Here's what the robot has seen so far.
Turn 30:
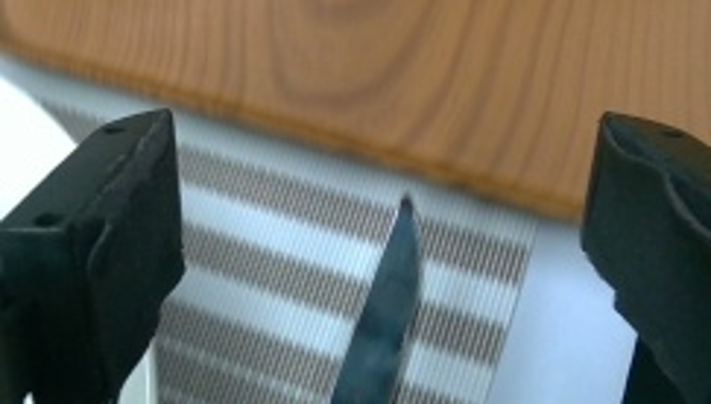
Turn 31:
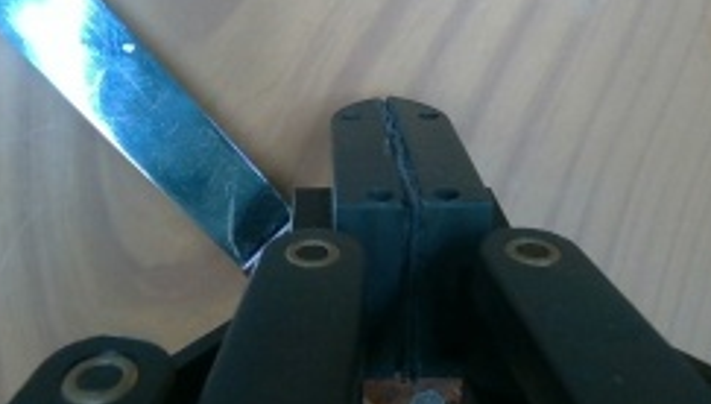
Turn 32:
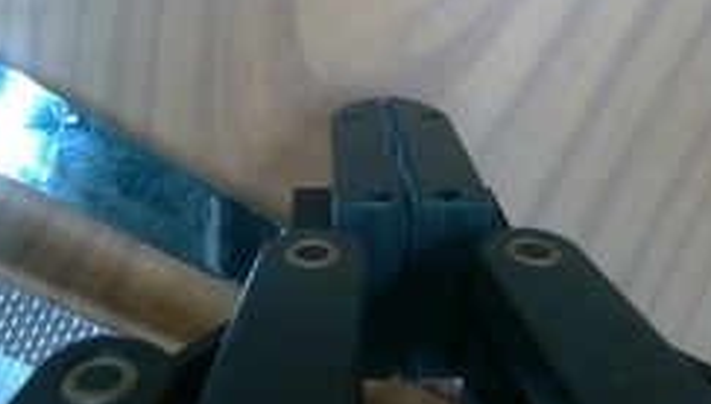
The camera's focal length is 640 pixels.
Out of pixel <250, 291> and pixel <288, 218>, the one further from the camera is pixel <288, 218>.
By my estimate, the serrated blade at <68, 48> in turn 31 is 9.9 centimeters from the camera.
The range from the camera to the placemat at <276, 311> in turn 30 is 17.9 centimeters.
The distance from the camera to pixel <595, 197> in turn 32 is 11.3 centimeters.
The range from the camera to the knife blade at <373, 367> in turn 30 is 17.0 centimeters.
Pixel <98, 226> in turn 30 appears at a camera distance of 7.5 centimeters.
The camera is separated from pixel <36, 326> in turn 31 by 10.7 centimeters.
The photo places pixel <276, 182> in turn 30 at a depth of 18.9 centimeters.
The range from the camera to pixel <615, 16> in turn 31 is 10.8 centimeters.
